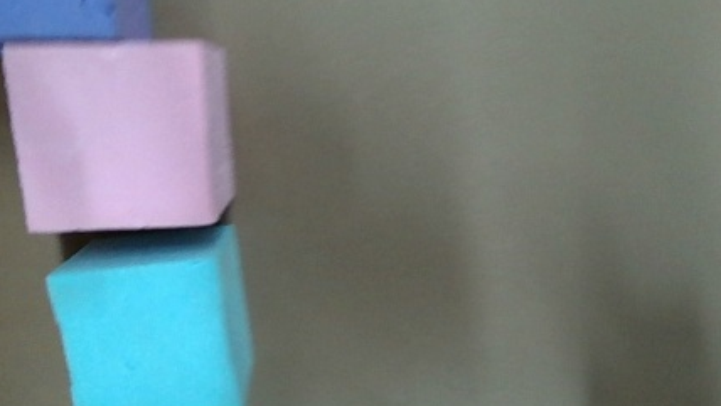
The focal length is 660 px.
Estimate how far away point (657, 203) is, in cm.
28.2
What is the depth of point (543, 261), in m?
0.28
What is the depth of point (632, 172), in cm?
27.9
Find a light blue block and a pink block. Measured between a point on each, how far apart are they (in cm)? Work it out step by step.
Light blue block: pixel (150, 304), depth ≈ 21.0 cm
Pink block: pixel (120, 127), depth ≈ 20.2 cm
Difference in the image plane ≈ 5.6 cm
Depth difference = 21.0 - 20.2 = 0.8 cm
Total distance = √(difference in the image plane² + depth difference²) = √(5.6² + 0.8²) = 5.7 cm
